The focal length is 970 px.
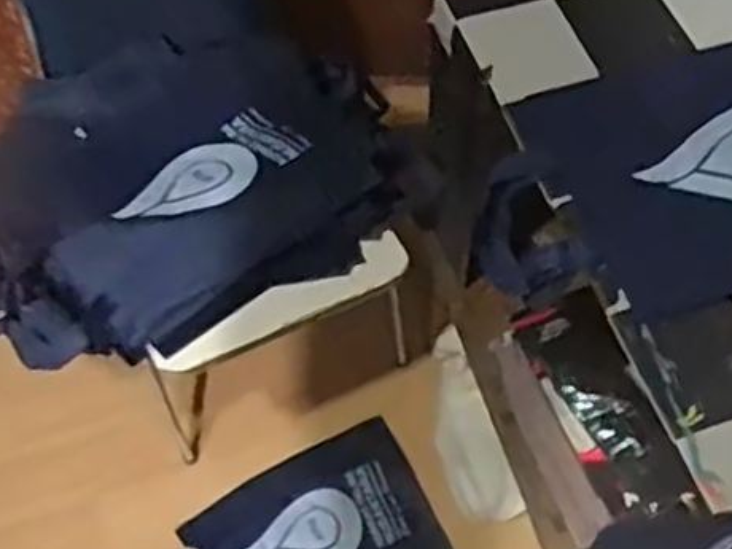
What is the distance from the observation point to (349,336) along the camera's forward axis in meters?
1.79

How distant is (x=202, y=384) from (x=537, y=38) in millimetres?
952

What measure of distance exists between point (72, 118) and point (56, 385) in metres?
0.54

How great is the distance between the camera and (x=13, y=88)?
1.63 meters

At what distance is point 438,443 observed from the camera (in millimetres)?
1683

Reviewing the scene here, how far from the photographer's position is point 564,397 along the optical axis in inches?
51.08

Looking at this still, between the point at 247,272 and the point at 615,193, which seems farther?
the point at 247,272

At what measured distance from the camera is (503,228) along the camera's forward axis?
1055 millimetres

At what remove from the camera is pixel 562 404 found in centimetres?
129.9

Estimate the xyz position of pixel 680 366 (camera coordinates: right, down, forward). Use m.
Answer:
(0.297, 0.087, 0.902)

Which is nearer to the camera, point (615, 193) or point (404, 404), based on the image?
point (615, 193)

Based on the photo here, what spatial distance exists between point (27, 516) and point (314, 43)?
37.06 inches

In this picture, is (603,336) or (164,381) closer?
(603,336)

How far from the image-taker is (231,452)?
5.703 ft

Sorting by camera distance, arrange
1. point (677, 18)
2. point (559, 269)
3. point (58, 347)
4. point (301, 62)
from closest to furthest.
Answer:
point (559, 269), point (677, 18), point (58, 347), point (301, 62)

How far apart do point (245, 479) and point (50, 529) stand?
334mm

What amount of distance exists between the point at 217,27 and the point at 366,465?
0.80 metres

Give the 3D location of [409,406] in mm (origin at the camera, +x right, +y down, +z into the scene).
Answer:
(78, 233, 1720)

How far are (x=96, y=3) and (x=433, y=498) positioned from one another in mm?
971

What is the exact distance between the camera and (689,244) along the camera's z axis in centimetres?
98.9

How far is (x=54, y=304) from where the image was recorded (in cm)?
131.2

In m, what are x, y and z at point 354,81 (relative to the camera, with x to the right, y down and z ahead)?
(-0.019, -0.317, 1.601)

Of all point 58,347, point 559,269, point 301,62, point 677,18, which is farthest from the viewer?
point 301,62
